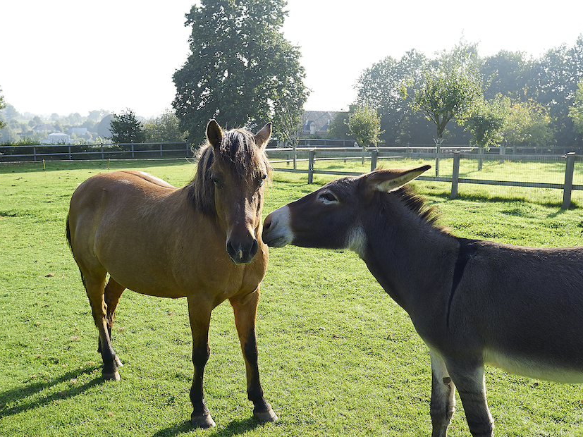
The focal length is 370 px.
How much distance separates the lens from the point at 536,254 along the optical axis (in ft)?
7.99

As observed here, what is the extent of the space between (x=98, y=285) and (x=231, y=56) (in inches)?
1523

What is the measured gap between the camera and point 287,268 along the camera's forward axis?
24.4 ft

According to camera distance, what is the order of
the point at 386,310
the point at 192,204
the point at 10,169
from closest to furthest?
the point at 192,204 → the point at 386,310 → the point at 10,169

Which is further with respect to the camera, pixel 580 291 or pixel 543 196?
pixel 543 196

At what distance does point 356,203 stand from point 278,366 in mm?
2358

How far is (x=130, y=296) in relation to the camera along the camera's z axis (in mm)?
6349

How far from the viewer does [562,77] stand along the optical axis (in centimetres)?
6618

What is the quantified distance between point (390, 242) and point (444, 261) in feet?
1.26

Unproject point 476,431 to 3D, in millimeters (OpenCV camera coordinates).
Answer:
(1201, 1383, 2417)

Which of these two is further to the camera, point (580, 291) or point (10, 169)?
point (10, 169)

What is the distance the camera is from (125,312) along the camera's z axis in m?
5.69

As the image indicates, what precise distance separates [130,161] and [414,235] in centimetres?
3419

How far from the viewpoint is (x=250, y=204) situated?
2882mm

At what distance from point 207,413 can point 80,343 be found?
248 cm

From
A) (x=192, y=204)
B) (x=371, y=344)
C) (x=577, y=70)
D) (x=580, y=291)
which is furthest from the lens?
(x=577, y=70)

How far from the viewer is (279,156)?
30.2 m

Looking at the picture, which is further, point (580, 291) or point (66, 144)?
point (66, 144)

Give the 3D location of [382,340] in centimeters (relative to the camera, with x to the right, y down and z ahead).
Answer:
(115, 154, 468)

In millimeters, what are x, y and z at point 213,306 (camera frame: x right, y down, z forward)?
(-706, 790, 3305)

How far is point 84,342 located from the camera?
4.86 m

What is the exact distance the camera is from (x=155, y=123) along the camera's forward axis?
1905 inches

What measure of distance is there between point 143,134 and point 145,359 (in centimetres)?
3815
